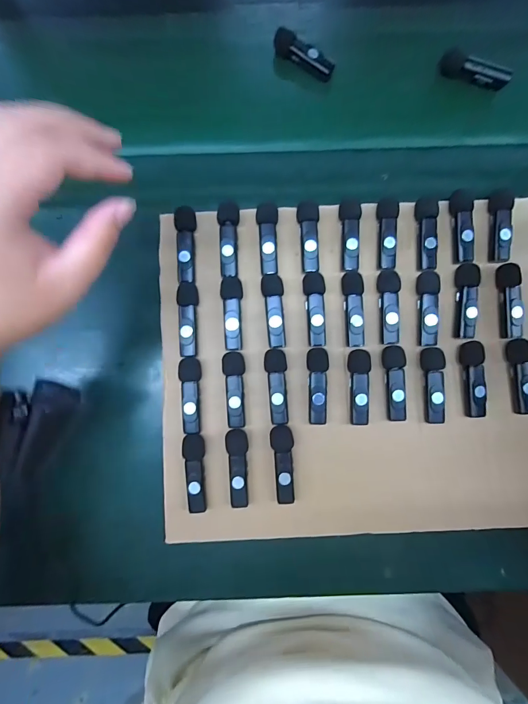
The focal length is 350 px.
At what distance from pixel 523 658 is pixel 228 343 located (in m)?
0.752

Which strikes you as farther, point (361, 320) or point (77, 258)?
point (361, 320)

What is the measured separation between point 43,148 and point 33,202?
0.084ft

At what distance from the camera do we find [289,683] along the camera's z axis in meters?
0.225

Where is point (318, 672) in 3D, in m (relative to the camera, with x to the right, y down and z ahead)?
(0.037, 0.215, 0.236)

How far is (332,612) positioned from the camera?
0.328 metres

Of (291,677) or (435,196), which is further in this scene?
(435,196)

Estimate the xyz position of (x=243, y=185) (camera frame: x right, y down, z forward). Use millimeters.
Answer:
(-19, -154, 325)

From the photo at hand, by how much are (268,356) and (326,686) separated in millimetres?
224

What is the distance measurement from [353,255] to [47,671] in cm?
130.7

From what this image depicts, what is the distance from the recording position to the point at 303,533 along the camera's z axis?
30.0 centimetres

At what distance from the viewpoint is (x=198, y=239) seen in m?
0.317

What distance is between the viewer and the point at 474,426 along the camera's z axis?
31.2 cm

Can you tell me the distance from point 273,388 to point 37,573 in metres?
0.250

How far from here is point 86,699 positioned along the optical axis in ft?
3.128

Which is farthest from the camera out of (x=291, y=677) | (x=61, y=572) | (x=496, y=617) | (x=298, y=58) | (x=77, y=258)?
(x=496, y=617)

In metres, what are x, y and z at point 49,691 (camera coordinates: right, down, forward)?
(-0.566, 0.895, 0.926)

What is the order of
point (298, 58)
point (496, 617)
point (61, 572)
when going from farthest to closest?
point (496, 617) > point (298, 58) > point (61, 572)

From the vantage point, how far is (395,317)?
0.303 meters

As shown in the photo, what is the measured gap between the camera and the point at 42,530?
0.291 m

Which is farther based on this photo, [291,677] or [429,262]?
[429,262]

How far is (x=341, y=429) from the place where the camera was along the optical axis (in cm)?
31.2

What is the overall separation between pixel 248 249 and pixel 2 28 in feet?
2.085
